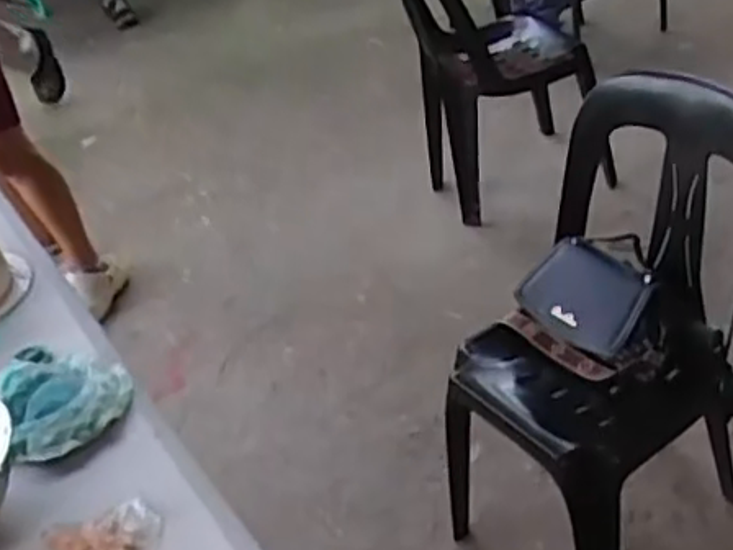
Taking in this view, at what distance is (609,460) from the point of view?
1.23 m

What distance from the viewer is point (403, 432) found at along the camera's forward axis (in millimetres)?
1916

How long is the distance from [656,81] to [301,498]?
3.409 feet

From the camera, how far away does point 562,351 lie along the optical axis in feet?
4.63

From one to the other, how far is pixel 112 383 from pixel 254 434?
0.91 meters

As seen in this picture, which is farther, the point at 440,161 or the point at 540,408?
the point at 440,161

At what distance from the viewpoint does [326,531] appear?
180.2cm

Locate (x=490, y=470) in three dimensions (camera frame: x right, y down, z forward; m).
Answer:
(0.229, 0.357, 1.706)

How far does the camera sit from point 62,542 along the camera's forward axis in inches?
35.14

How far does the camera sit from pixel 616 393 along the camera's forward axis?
1369mm

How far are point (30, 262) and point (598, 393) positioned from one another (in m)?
0.79

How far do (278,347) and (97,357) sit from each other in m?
0.95

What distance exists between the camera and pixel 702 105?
4.392ft

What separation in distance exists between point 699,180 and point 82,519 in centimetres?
89.5

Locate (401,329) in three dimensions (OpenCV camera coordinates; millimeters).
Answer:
(85, 119, 2073)

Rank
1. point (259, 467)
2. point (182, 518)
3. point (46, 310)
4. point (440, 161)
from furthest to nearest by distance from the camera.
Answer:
point (440, 161) > point (259, 467) > point (46, 310) > point (182, 518)

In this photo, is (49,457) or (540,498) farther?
(540,498)

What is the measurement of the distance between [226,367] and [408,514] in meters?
0.53

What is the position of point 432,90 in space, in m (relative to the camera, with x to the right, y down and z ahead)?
(0.177, -0.474, 2.419)

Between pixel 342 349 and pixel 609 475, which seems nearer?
pixel 609 475

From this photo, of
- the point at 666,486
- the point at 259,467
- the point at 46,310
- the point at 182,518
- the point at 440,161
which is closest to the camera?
the point at 182,518

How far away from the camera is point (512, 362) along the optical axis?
141.7cm

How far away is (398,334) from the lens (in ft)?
6.78
